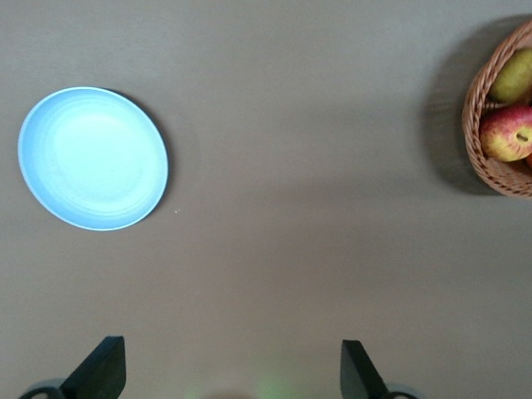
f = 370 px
The lateral correction needed for the blue plate at pixel (x=93, y=155) is to the left.
Judging by the wrist camera, the tool tip reaches alignment with the blue plate at pixel (x=93, y=155) by moving up.
To be level with the blue plate at pixel (x=93, y=155), the gripper must still advance 364 millimetres.
